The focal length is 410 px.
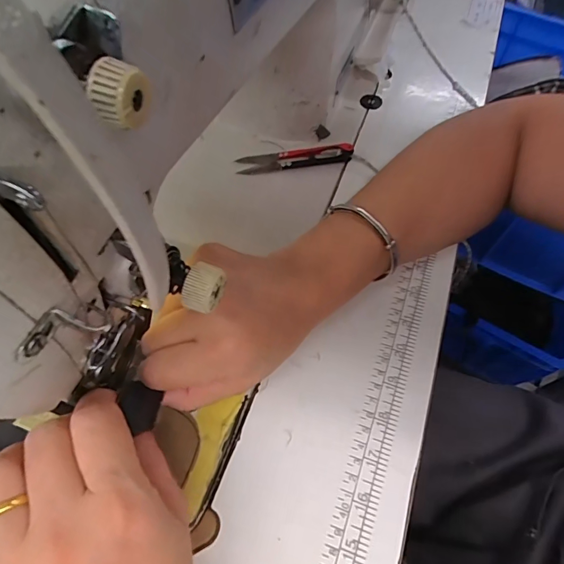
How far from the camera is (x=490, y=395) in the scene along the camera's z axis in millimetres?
453

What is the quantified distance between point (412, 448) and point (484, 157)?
205 millimetres

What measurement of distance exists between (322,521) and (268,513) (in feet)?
0.103

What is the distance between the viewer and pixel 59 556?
0.148 metres

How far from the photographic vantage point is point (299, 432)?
26.4 centimetres

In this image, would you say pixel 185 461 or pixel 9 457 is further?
pixel 185 461

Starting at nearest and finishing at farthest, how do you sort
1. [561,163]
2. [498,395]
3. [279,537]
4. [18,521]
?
[18,521]
[279,537]
[561,163]
[498,395]

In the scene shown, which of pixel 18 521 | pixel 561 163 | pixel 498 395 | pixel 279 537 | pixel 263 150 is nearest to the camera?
pixel 18 521

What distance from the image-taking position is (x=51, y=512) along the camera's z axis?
0.517ft

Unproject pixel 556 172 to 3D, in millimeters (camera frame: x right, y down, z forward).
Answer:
(186, -74, 278)

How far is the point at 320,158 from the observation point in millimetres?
376

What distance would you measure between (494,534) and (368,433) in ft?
0.646

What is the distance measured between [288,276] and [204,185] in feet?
0.519

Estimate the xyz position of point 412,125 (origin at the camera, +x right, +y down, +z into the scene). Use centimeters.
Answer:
(14.6, -17.4, 45.6)

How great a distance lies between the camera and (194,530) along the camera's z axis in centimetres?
23.6

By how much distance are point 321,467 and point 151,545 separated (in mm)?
120

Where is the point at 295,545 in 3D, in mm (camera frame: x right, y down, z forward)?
(7, 150, 233)

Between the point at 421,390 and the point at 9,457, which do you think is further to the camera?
the point at 421,390

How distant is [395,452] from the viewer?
0.848 feet

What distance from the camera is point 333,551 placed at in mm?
232

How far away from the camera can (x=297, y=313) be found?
244 millimetres

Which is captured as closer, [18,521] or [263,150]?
[18,521]

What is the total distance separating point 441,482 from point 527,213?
268mm
